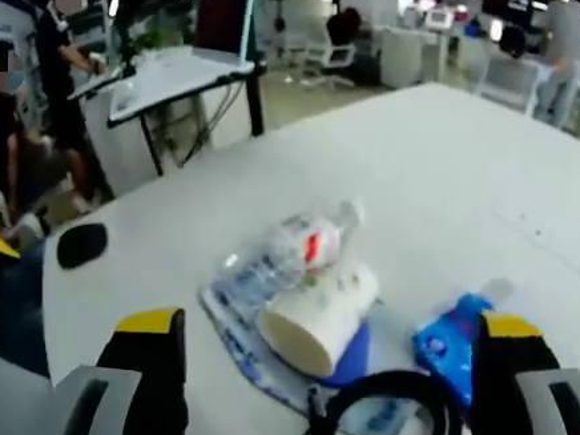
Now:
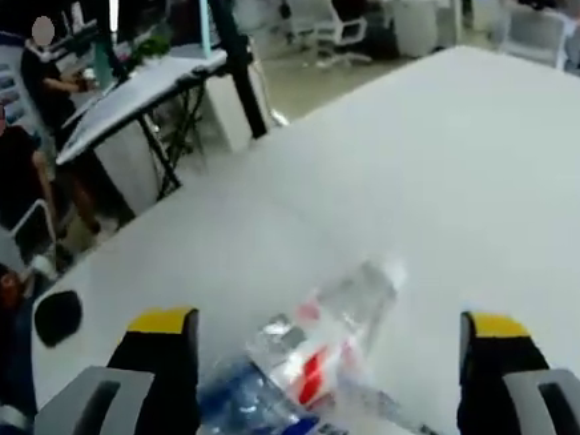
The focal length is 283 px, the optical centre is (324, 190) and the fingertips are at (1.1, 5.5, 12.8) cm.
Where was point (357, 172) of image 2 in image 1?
[339, 164]
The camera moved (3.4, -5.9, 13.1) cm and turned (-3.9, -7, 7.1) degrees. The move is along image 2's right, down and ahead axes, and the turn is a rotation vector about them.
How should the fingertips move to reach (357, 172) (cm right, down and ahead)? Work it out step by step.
In image 1: (339, 164)
Lens distortion: small
Without the rotation = (339, 164) rotated by (3.9, 7, -7.1) degrees = (370, 140)
Disparity in y = 140 - 172 = -32 px
Pixels from centre = 140 - 190 = -50 px
Depth = (focal length * move down - pixels from centre * move ahead) / disparity = (283 * (-5.9) - (-50) * 13.1) / (-32) = (-1669.7 - (-655)) / (-32) = -1014.7 / (-32) = 31.7 cm
Right of the camera = (x - centre x) * depth / focal length = (357 - 324) * 31.7 / 283 = 3.7 cm
Down from the camera = (y - centre y) * depth / focal length = (172 - 190) * 31.7 / 283 = -2.0 cm
From the fingertips = (right, down, depth) - fingertips = (3.7, -2.0, 31.7) - (1.1, 5.5, 12.8) = (2.6, -7.5, 18.9) cm
Between the fingers? no
